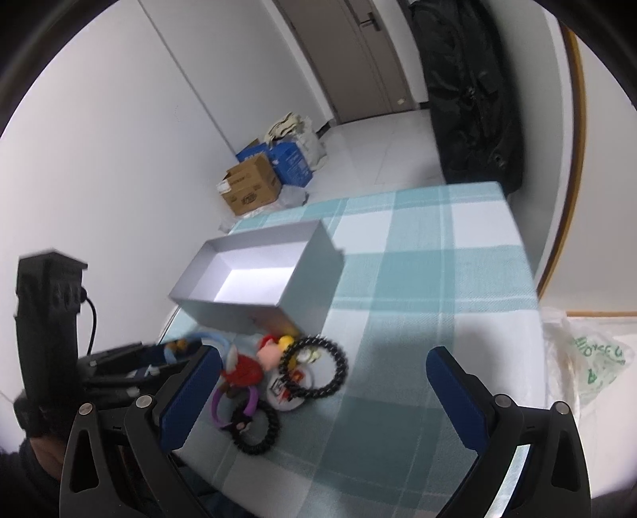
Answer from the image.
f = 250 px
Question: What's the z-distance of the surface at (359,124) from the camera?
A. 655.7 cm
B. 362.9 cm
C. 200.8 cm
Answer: C

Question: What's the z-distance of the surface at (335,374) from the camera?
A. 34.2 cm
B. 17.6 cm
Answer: B

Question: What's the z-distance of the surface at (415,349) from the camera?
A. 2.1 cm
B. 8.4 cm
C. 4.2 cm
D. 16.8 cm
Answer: D

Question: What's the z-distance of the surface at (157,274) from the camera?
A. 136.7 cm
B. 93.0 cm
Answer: B

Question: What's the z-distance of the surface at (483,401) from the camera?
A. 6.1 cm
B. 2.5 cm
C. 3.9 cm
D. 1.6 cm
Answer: A

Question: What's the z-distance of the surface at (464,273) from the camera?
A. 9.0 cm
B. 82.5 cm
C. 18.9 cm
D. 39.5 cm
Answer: C

